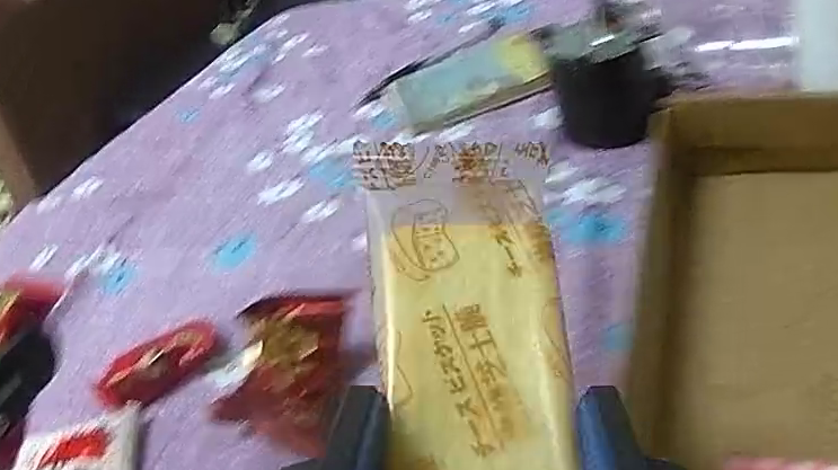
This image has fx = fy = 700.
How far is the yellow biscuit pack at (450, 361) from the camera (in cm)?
13.0
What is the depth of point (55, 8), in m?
1.20
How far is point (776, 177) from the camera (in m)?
0.29
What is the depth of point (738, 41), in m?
0.42
